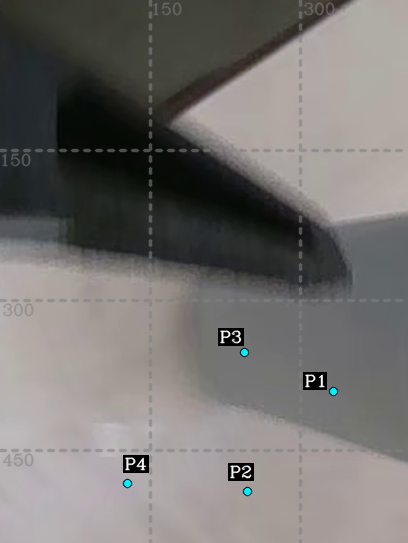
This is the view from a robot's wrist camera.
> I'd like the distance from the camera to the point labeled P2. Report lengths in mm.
about 308 millimetres
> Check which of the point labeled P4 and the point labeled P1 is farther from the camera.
the point labeled P4
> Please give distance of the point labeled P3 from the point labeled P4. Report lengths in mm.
about 59 millimetres
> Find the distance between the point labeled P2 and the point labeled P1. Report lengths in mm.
about 92 millimetres
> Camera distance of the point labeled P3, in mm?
about 263 millimetres
